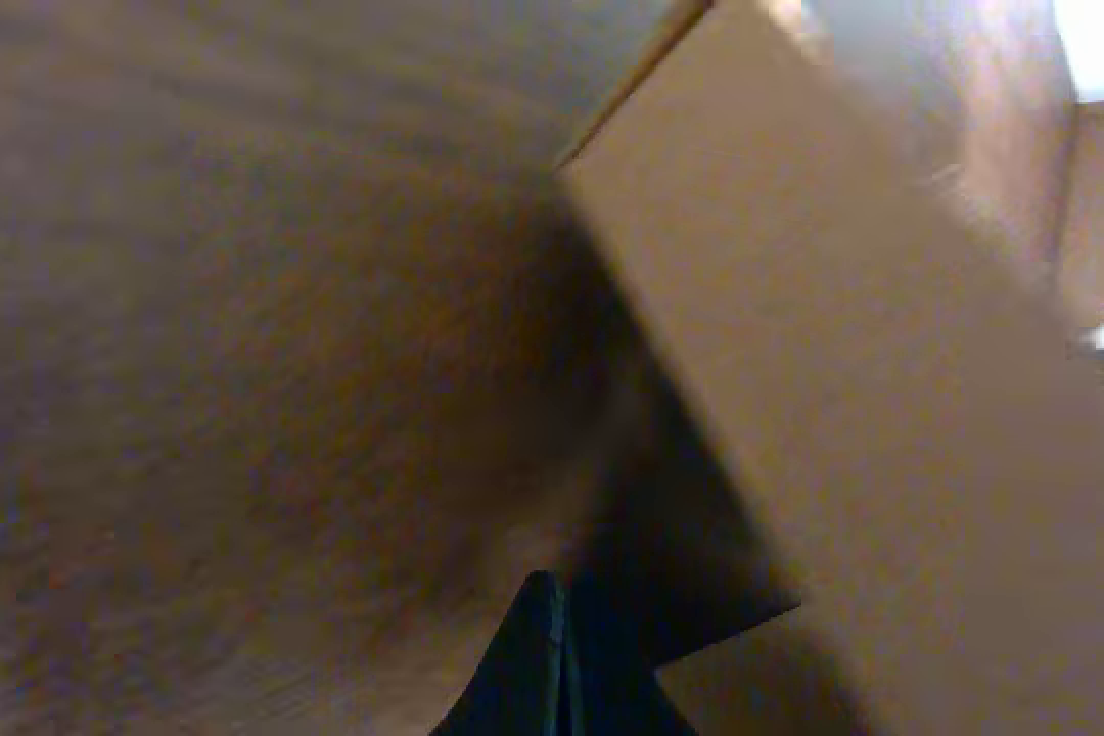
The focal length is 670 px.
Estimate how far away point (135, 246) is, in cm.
7.3
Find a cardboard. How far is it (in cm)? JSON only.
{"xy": [984, 510], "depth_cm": 6.5}
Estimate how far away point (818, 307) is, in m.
0.078
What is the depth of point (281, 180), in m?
0.084
